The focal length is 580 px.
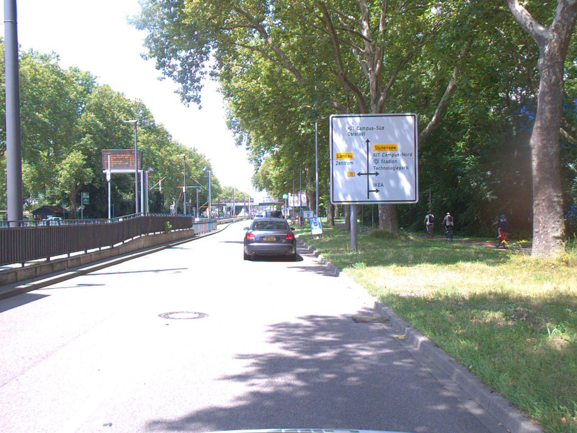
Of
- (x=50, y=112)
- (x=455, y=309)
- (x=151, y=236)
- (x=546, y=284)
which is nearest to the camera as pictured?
(x=455, y=309)

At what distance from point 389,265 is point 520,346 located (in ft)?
30.7

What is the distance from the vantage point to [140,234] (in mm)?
23659

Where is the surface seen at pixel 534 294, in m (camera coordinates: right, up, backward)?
(3.90, -1.18, -9.29)

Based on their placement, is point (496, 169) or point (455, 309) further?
point (496, 169)

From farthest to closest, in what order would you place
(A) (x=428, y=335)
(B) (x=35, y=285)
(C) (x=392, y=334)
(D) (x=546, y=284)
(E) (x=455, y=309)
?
(B) (x=35, y=285), (D) (x=546, y=284), (E) (x=455, y=309), (C) (x=392, y=334), (A) (x=428, y=335)

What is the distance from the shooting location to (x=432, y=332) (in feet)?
23.4

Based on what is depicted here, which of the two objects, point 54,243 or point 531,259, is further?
point 54,243

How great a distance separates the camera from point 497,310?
800 centimetres

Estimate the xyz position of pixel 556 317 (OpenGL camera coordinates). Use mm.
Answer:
(3237, -1164, -7067)

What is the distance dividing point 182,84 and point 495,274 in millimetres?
21516

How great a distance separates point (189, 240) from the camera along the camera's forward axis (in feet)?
109

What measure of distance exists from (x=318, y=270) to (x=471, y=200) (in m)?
29.7

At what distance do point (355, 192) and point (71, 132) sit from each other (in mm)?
52521

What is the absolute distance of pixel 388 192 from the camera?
2193 centimetres

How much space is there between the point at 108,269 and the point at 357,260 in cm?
722

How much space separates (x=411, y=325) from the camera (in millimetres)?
7756

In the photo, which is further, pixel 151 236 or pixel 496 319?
pixel 151 236

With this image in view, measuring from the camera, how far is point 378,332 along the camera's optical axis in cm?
801

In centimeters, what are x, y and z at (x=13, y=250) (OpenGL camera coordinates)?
(-570, -67, -1201)

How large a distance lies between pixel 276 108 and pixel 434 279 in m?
25.6

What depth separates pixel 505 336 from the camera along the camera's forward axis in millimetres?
6371

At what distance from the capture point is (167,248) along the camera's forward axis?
86.2 ft
